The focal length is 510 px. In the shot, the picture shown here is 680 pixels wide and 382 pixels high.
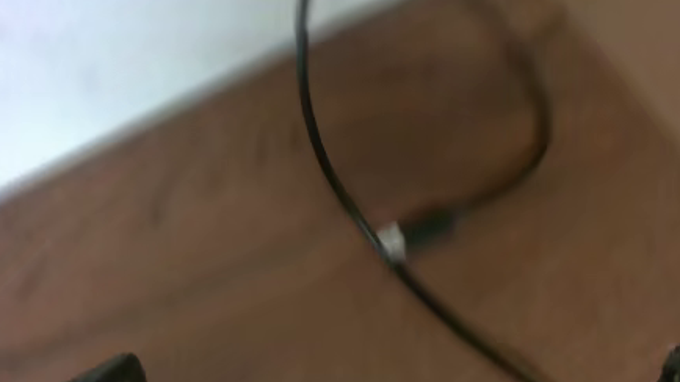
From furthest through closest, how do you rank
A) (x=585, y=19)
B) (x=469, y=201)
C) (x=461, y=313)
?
(x=585, y=19) → (x=469, y=201) → (x=461, y=313)

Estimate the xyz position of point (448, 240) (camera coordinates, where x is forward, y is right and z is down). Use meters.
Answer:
(0.268, 0.059, 0.026)

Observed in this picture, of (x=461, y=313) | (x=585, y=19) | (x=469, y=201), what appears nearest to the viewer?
(x=461, y=313)

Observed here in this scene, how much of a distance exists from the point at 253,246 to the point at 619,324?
196mm

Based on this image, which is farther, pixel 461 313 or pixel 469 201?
pixel 469 201

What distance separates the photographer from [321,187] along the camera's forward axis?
0.948 feet

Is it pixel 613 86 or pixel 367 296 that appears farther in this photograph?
pixel 613 86

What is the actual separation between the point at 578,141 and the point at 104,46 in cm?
25.2

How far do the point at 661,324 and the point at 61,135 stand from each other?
12.94 inches

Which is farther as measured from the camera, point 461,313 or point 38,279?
point 38,279

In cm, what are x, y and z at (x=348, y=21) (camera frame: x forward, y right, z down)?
(32.4, 0.6, -10.6)

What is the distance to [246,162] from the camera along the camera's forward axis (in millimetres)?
301

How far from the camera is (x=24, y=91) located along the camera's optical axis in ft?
0.84

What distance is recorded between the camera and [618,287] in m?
0.25

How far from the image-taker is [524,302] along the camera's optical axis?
0.821 ft

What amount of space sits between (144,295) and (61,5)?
5.59 inches

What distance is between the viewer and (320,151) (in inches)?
11.71

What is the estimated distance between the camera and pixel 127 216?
0.972ft

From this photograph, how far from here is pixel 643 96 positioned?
0.28 m

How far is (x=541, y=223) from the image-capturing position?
0.27 metres

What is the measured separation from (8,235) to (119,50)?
127mm

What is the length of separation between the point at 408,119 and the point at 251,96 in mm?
96

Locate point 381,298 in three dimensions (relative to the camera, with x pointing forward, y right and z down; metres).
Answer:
(0.261, 0.022, 0.056)
